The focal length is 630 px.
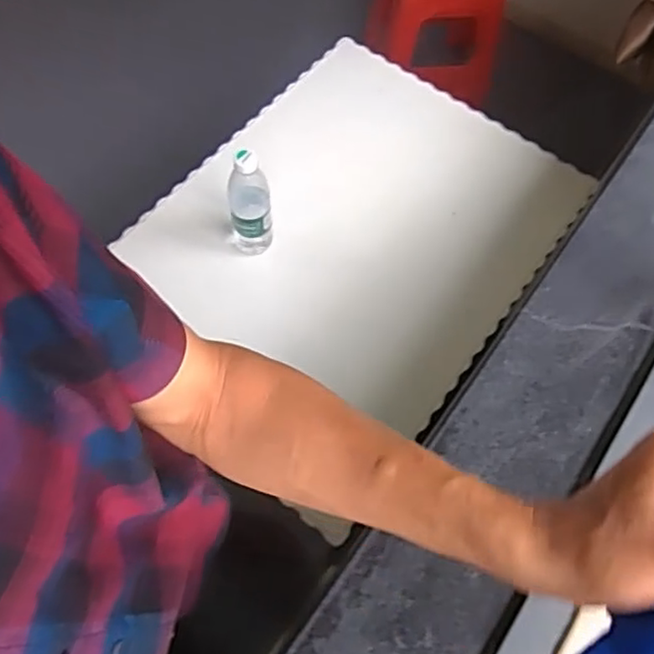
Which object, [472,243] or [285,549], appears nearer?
[472,243]

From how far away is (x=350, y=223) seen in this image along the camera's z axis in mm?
1178

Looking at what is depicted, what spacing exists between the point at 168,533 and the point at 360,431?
217 millimetres

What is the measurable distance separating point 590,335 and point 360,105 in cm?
69.8

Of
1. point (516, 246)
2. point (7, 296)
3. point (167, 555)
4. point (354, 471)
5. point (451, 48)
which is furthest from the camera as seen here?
point (451, 48)

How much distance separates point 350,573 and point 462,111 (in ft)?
2.944

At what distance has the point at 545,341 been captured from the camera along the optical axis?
687 mm

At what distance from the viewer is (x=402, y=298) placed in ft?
3.810

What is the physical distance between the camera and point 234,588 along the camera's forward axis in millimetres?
1335

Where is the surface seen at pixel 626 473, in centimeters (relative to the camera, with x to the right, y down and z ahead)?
(13.5, 6.5, 29.0)

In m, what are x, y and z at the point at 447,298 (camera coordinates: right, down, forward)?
(0.216, -0.053, 1.130)

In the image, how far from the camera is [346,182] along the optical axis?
117.2cm

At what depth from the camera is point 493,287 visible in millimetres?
1100

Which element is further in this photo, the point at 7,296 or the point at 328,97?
the point at 328,97

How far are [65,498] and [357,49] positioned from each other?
1.135 metres

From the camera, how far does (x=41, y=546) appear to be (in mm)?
312

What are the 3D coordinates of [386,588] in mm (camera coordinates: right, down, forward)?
(54, 235, 586)

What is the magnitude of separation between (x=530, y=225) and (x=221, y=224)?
1.782 feet

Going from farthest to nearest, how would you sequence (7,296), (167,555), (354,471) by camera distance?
(167,555), (354,471), (7,296)

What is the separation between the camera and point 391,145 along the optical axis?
117.1 cm

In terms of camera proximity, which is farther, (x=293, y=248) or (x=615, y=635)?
(x=293, y=248)

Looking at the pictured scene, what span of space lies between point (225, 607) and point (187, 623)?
79 mm

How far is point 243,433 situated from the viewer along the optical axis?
410 millimetres
